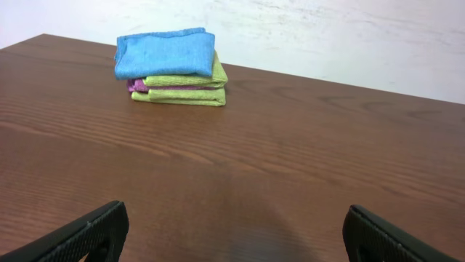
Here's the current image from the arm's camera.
in-plane offset from the gripper axis to the ribbed blue cloth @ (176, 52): Left by 99 millimetres, up by 16 millimetres.
the ribbed blue cloth along-axis offset from the gripper tips: 355 millimetres.
